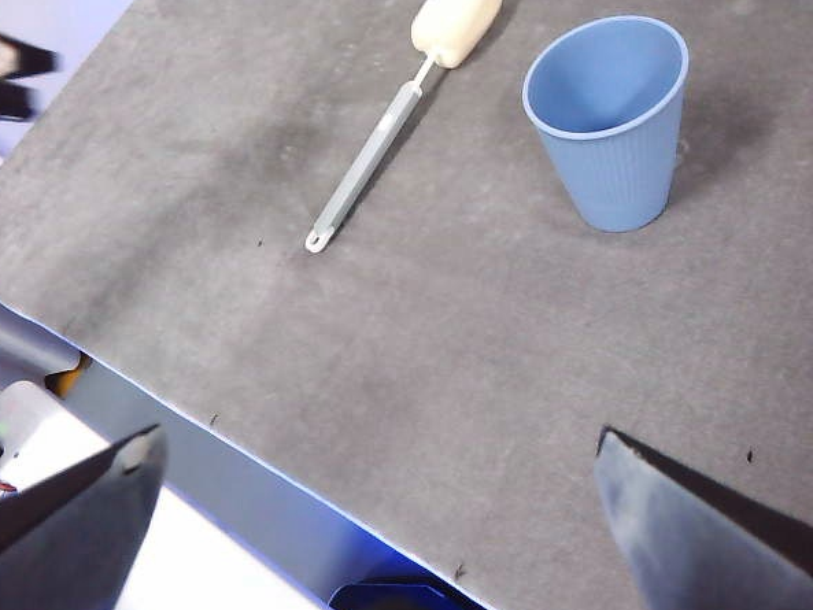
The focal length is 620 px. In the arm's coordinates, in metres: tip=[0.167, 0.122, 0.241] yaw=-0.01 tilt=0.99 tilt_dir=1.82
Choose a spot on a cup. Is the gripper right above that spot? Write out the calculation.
Cup: at (601, 93)
Going straight down, the gripper lands at: (547, 604)
Error right in the picture ~ 0.078 m
Error up in the picture ~ 0.248 m
Picture right, in the arm's axes = (cos(yaw), sin(yaw)) = (cos(-0.01), sin(-0.01)) = (1.000, -0.010)
Picture up, in the arm's axes = (-sin(yaw), cos(yaw)) = (0.010, 1.000)
Move = error right * picture right + error up * picture up = 0.078 * (1.000, -0.010) + 0.248 * (0.010, 1.000) = (0.080, 0.247) m
Goal = tip + move = (0.167, 0.122) + (0.080, 0.247) = (0.247, 0.369) m
Length of the move = sqrt(0.080**2 + 0.247**2) = 0.260 m
Lined up (within 0.02 m)? 0.260 >= 0.02, so no
